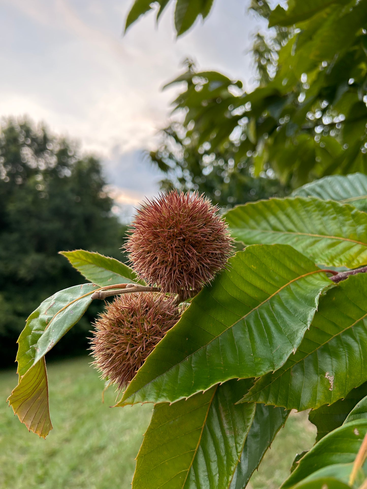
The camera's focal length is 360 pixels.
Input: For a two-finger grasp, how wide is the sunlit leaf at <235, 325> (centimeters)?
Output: 6.1 cm
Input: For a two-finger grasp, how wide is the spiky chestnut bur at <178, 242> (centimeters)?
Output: 6.2 cm
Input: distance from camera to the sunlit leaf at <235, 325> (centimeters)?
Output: 21.6 cm
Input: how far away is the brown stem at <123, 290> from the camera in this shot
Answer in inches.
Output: 8.3 in
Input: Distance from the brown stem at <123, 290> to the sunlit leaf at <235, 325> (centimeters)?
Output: 7.0 cm
